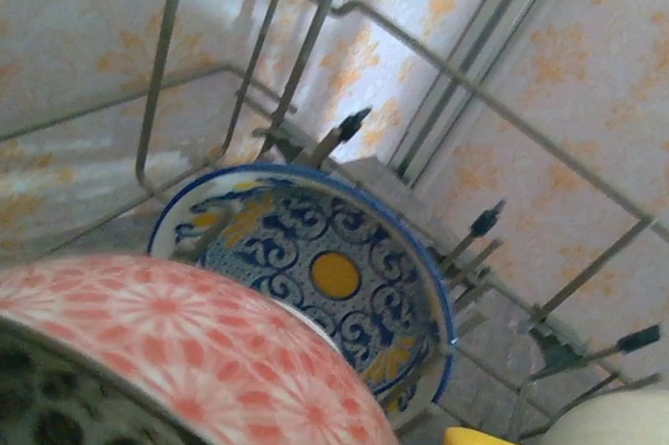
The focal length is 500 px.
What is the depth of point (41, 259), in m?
0.245
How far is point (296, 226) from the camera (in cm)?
21.4
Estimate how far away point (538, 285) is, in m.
0.487
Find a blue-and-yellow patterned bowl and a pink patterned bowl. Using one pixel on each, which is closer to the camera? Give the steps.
Blue-and-yellow patterned bowl: at (310, 241), depth ≈ 21.7 cm
Pink patterned bowl: at (201, 349), depth ≈ 6.2 cm
Comparison: 6.2 < 21.7
Closer to the camera: pink patterned bowl
